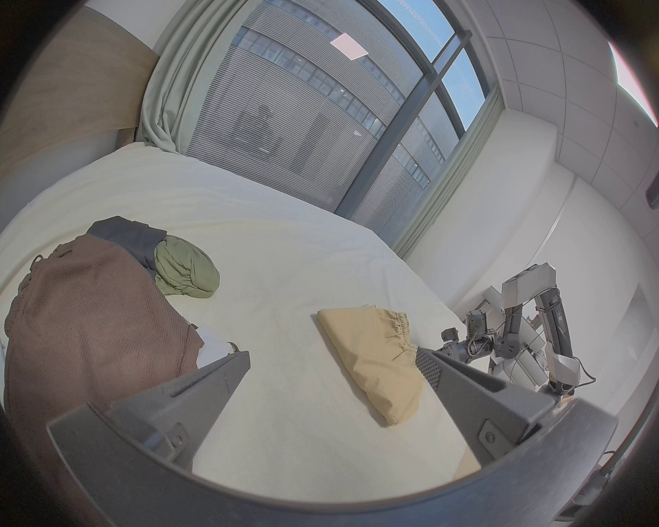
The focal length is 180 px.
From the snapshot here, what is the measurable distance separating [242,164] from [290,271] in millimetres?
1002

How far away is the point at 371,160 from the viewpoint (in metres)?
1.375

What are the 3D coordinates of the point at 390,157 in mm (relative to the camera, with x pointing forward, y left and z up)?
(1368, -531, 926)

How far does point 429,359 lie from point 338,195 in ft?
5.230

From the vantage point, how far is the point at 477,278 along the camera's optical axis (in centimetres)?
185.6

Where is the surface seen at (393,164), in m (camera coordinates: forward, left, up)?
(1.427, -0.583, 0.896)

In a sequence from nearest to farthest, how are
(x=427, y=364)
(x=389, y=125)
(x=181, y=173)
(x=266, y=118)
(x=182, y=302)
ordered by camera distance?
(x=427, y=364) → (x=182, y=302) → (x=181, y=173) → (x=266, y=118) → (x=389, y=125)

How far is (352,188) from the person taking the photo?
4.915ft

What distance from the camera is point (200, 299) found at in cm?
25.0

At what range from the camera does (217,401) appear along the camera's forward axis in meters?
0.057

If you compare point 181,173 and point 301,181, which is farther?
point 301,181

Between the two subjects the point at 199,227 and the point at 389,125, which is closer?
the point at 199,227

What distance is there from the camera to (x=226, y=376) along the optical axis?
6.7 cm

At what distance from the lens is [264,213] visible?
0.645m

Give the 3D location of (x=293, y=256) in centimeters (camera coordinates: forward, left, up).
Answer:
(51.1, 10.3, 2.1)

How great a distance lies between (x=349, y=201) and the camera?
1.514m

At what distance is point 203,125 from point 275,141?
0.472 m

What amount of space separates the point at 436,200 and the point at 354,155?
1054 millimetres

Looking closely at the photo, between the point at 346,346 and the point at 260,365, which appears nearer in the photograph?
the point at 260,365

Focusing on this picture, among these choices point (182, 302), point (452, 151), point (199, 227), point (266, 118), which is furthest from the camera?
point (452, 151)

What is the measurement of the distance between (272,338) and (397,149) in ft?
5.595

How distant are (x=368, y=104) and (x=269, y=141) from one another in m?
0.818

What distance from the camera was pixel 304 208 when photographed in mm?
1066
